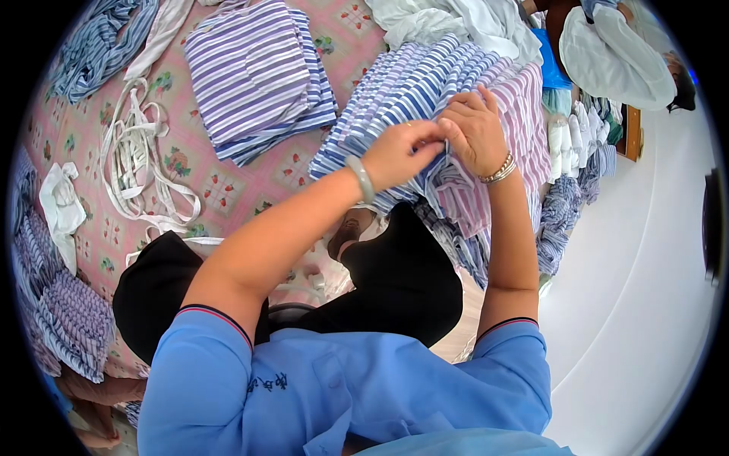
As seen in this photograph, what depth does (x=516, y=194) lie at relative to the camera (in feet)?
0.892

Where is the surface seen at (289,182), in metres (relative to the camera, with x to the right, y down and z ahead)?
(-0.198, -0.118, 0.564)

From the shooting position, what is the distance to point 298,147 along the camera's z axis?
1.760ft

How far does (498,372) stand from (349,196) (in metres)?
0.266

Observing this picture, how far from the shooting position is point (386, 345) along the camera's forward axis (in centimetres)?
24.1

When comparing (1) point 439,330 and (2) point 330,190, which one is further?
(1) point 439,330

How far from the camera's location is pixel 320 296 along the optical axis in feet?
2.182

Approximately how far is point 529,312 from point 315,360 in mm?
303

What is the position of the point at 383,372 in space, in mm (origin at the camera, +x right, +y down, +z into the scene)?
(16, 139, 193)

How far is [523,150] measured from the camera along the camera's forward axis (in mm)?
345

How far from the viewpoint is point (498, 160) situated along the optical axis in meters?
0.259

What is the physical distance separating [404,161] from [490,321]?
25.2cm

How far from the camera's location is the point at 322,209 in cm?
25.9

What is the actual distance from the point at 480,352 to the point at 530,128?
0.392 metres

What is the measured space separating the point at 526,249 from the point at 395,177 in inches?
8.27

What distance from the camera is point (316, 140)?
0.548 meters

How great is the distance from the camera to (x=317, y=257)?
69.8cm

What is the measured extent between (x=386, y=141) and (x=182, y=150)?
495 mm

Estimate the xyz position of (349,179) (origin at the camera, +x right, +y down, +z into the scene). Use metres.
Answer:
(-0.021, -0.057, 0.270)
